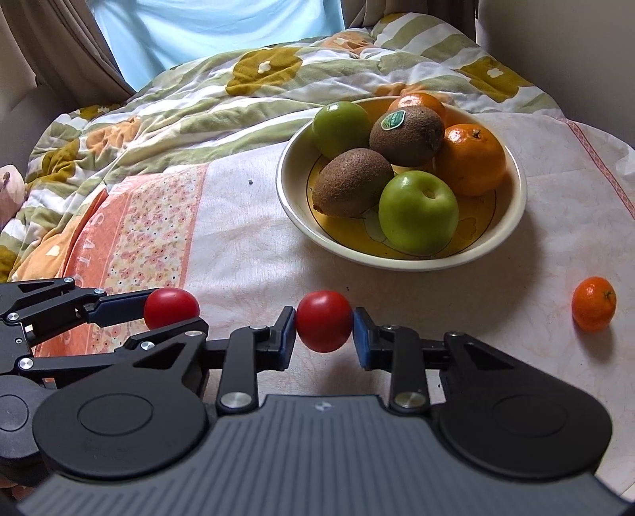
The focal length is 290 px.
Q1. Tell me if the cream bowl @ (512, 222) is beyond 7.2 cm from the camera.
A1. Yes

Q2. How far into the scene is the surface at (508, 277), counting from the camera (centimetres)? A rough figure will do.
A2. About 18 cm

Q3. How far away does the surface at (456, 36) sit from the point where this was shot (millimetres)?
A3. About 737 mm

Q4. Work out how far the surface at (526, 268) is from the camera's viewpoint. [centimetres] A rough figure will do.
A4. About 18 cm

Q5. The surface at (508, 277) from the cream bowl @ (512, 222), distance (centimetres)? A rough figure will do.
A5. About 4 cm

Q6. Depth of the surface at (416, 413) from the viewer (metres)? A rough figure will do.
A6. About 0.05 m

